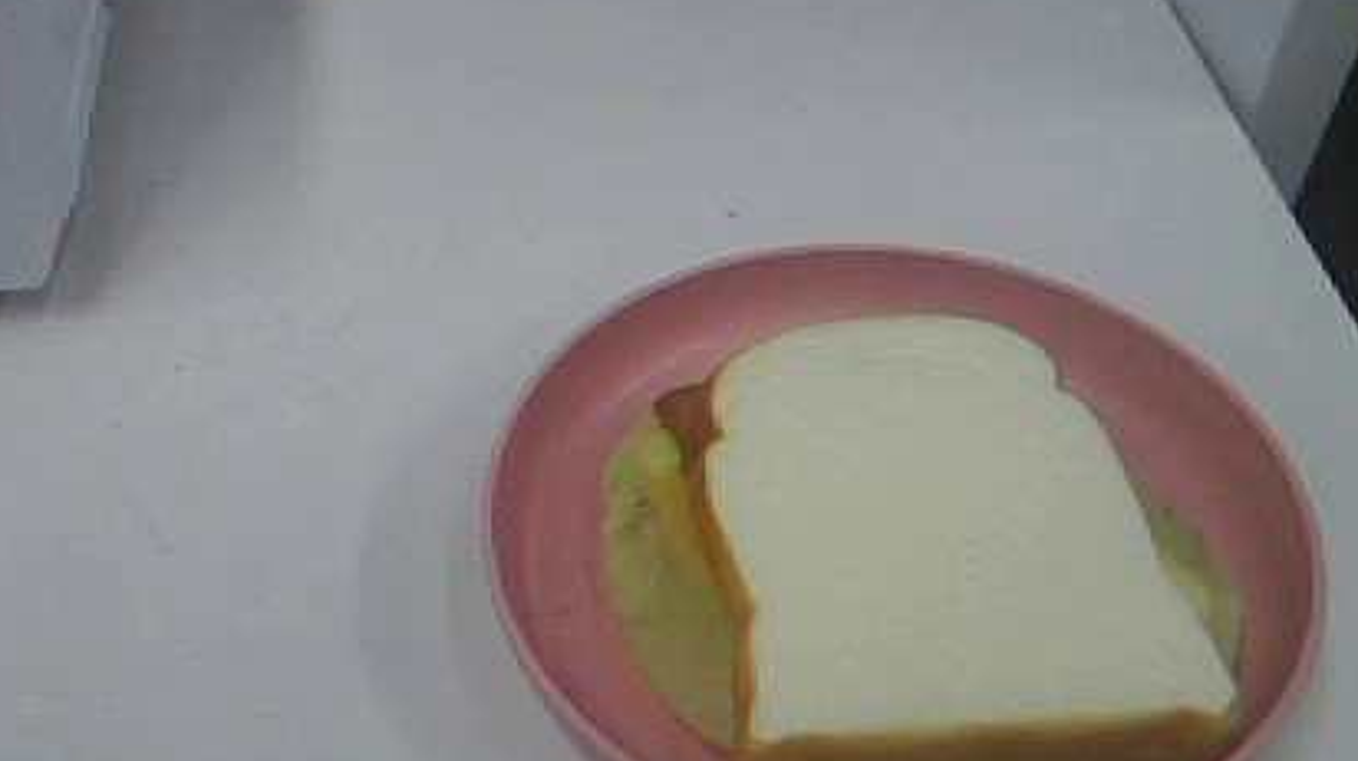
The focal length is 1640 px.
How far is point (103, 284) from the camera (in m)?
0.548
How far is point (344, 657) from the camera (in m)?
0.440
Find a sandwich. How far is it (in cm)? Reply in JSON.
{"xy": [947, 541], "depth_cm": 39.3}
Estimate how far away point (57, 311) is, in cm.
54.0
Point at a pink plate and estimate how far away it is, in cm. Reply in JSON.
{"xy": [535, 505], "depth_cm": 45.3}
